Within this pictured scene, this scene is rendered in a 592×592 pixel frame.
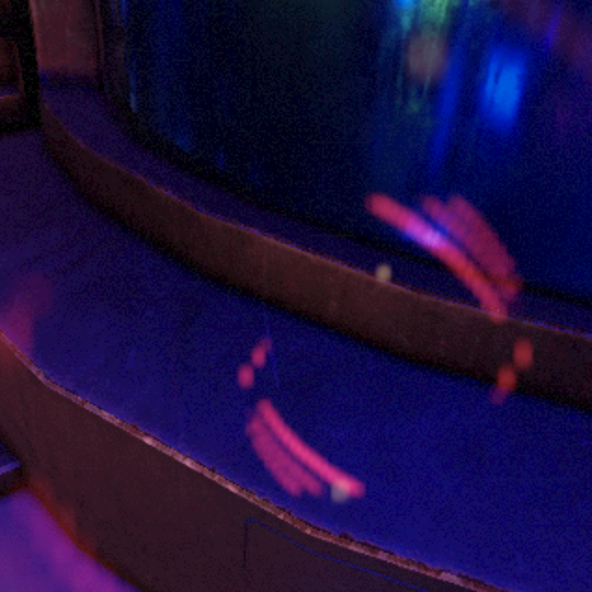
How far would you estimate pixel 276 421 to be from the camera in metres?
1.46

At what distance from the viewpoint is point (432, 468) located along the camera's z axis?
4.35ft

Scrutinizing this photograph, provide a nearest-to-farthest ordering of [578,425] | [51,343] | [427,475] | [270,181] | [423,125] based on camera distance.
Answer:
[427,475], [578,425], [423,125], [51,343], [270,181]

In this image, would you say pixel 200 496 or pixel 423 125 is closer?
pixel 200 496

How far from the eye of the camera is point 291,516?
4.13 ft

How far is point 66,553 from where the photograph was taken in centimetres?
191

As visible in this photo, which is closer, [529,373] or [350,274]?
[529,373]

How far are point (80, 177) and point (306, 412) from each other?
1.44 meters

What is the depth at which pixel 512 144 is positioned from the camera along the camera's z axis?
57.0 inches

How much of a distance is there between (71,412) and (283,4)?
47.3 inches

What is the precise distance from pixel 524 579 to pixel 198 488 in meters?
0.76

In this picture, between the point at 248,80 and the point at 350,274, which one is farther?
the point at 248,80

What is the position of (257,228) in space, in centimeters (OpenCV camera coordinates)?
(-10, -18, 175)

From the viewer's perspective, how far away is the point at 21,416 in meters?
1.92

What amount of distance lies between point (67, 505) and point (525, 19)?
1.81m

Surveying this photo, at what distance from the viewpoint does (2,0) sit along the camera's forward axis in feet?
11.6

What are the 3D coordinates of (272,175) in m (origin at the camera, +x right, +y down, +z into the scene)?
(-0.06, -0.35, 1.88)

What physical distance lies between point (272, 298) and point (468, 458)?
749 mm

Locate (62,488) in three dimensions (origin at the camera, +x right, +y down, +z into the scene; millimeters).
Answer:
(-697, 593, 1839)

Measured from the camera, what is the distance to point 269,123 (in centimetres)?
183

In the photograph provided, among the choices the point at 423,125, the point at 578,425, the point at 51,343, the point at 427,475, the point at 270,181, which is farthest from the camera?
the point at 270,181

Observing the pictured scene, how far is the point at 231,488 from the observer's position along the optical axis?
1.33m

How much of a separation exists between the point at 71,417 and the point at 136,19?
1.36 meters
